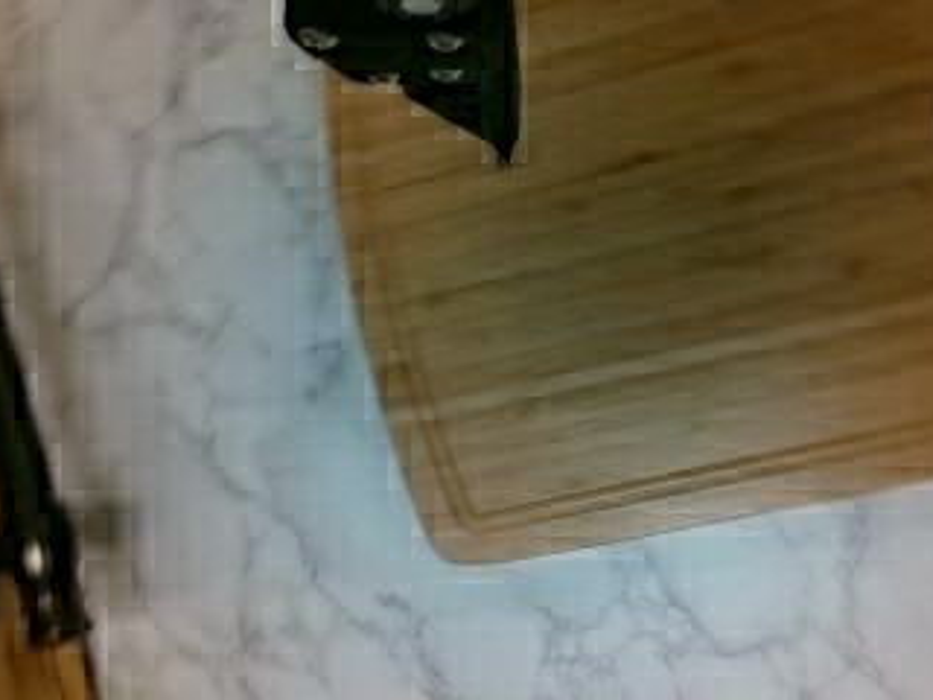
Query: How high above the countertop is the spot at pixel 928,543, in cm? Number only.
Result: 0.0
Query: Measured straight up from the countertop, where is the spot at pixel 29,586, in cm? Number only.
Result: 9.3
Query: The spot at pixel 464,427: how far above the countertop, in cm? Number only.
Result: 1.5
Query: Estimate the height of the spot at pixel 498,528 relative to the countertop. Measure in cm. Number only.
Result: 1.6
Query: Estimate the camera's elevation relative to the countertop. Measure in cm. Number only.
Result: 42.0
